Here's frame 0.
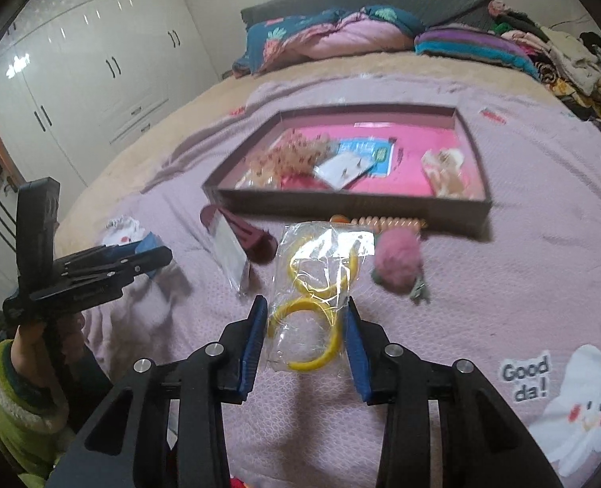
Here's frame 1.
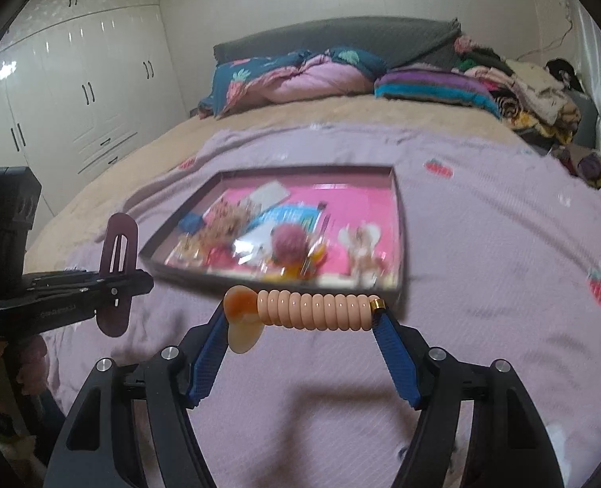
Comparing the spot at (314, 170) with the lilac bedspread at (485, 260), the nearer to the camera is the lilac bedspread at (485, 260).
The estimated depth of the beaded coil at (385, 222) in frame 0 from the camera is 7.5 inches.
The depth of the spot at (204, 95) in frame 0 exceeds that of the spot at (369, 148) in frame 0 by 36.5 inches.
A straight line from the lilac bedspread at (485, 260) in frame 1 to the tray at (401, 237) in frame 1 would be 4.2 inches long.
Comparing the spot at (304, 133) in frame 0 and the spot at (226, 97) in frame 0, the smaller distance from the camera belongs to the spot at (304, 133) in frame 0.
